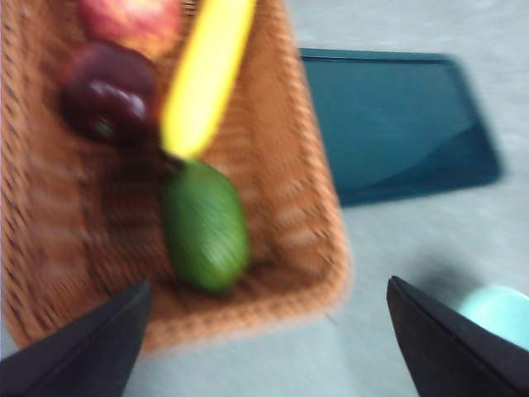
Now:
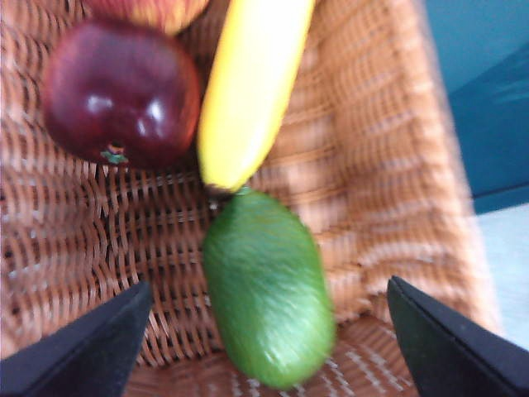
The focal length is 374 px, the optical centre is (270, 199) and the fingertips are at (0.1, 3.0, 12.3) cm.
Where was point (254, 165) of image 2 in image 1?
[199, 146]
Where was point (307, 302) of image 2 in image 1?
[232, 230]
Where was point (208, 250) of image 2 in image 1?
[165, 195]
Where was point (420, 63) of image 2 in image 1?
[301, 97]
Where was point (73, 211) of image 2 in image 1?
[62, 169]
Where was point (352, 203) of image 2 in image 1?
[262, 187]
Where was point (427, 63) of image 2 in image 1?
[305, 99]
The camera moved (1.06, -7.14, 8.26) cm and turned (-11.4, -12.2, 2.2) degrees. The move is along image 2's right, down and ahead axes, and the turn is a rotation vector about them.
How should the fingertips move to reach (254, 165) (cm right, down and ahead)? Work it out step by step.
Match in image 1: (199, 146)
Lens distortion: small
Without the rotation = (199, 146) rotated by (11.4, 12.2, -2.2) degrees = (275, 70)
Shift in y = 70 - 165 = -95 px
Pixels from centre = 70 - 199 = -129 px
Depth = (focal length * move down - pixels from centre * move ahead) / shift = (374 * (-7.14) - (-129) * 8.26) / (-95) = (-2670.36 - (-1065.54)) / (-95) = -1604.82 / (-95) = 16.9 cm
Right of the camera = (x - centre x) * depth / focal length = (254 - 270) * 16.9 / 374 = -0.7 cm
Down from the camera = (y - centre y) * depth / focal length = (165 - 199) * 16.9 / 374 = -1.5 cm
From the fingertips = (right, down, depth) - fingertips = (-0.7, -1.5, 16.9) - (0.1, 3.0, 12.3) = (-0.8, -4.5, 4.6) cm
Between the fingers? no
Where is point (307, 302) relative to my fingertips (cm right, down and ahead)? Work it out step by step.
Match in image 1: (232, 230)
Lens distortion: small
Without the rotation = (232, 230) rotated by (11.4, 12.2, -2.2) degrees = (312, 155)
Shift in y = 155 - 302 = -147 px
Pixels from centre = 155 - 199 = -44 px
Depth = (focal length * move down - pixels from centre * move ahead) / shift = (374 * (-7.14) - (-44) * 8.26) / (-147) = (-2670.36 - (-363.44)) / (-147) = -2306.92 / (-147) = 15.7 cm
Right of the camera = (x - centre x) * depth / focal length = (307 - 270) * 15.7 / 374 = 1.6 cm
Down from the camera = (y - centre y) * depth / focal length = (302 - 199) * 15.7 / 374 = 4.3 cm
From the fingertips = (right, down, depth) - fingertips = (1.6, 4.3, 15.7) - (0.1, 3.0, 12.3) = (1.5, 1.3, 3.4) cm
Between the fingers? no
